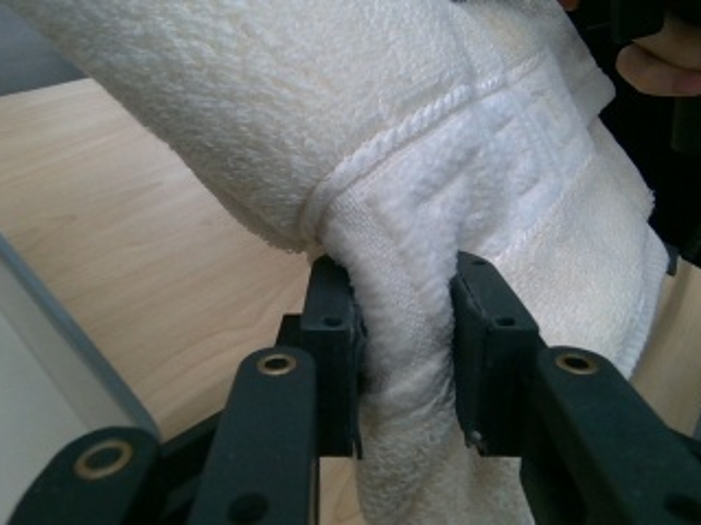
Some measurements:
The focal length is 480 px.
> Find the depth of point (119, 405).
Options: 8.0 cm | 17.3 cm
17.3 cm
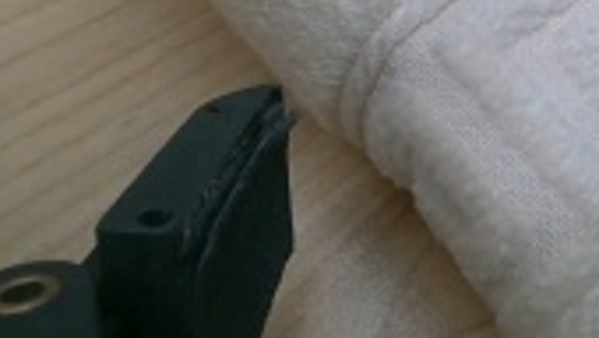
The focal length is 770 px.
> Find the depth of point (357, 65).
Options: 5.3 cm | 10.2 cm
10.2 cm
